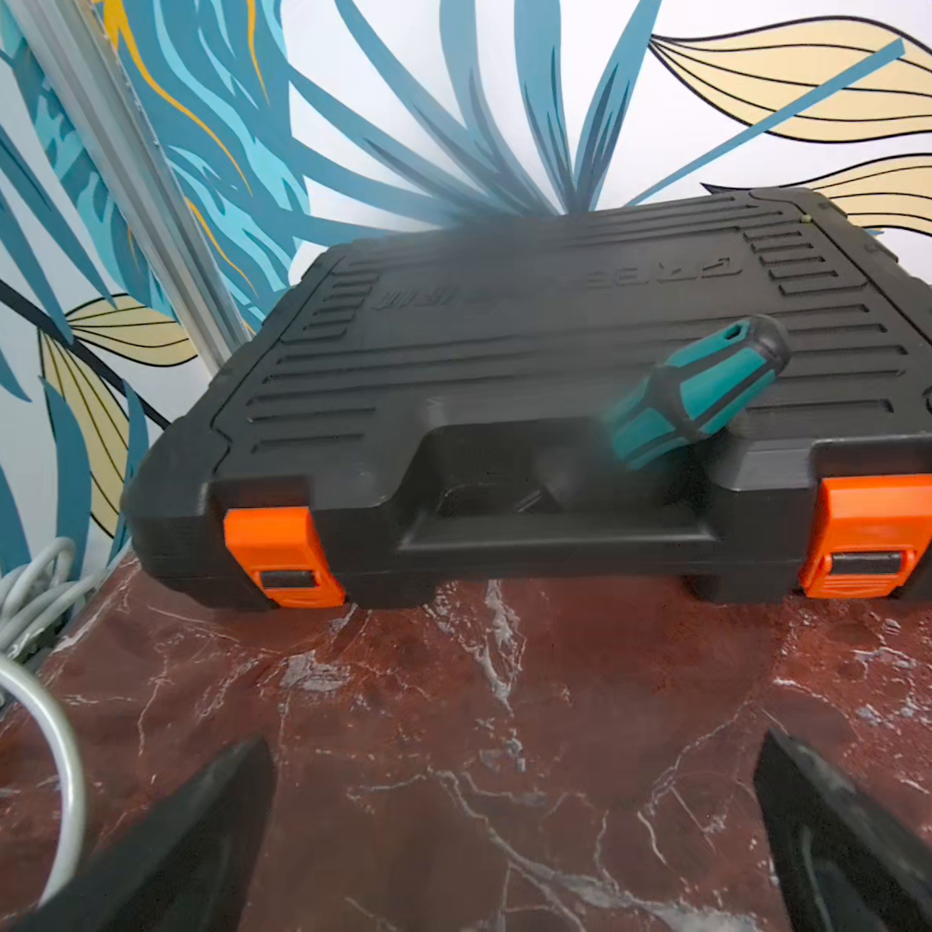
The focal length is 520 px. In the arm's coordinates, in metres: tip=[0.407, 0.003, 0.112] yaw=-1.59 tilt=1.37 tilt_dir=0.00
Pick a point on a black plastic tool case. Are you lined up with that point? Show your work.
Black plastic tool case: pixel (443, 351)
Going straight down, the gripper lands at: (545, 920)
Offset right in the picture ≈ -0.036 m
Offset up in the picture ≈ 0.191 m
Picture right, in the arm's axes = (cos(yaw), sin(yaw)) = (cos(-1.59), sin(-1.59)) = (-0.019, -1.000)
Picture up, in the arm's axes = (-sin(yaw), cos(yaw)) = (1.000, -0.019)
Move = offset right × picture right + offset up × picture up = -0.036 × (-0.019, -1.000) + 0.191 × (1.000, -0.019) = (0.192, 0.032) m
Target = tip + move = (0.407, 0.003) + (0.192, 0.032) = (0.599, 0.035) m
Length of the move = √(0.192² + 0.032²) = 0.195 m
Lined up (within 0.02 m)? 0.195 ≥ 0.02, so no
